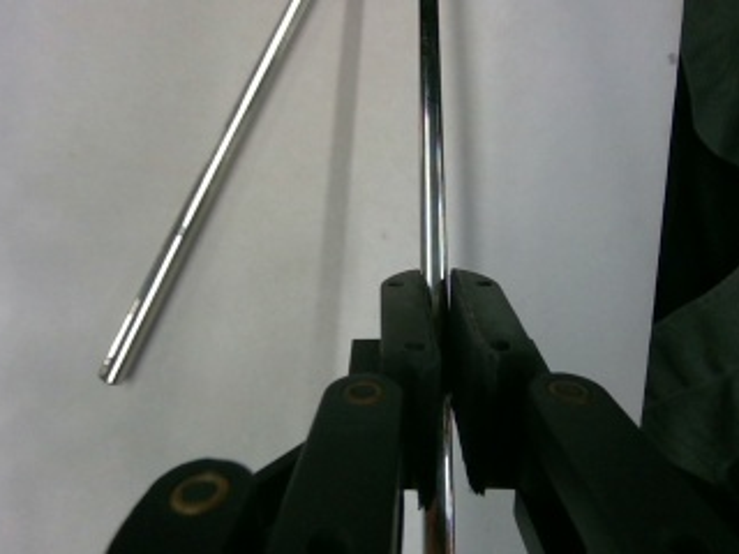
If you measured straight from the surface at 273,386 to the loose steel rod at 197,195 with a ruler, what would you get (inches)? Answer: 2.6
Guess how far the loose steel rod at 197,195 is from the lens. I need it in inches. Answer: 6.3
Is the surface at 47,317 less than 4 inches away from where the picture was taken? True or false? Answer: false
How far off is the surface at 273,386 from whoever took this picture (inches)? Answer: 6.3
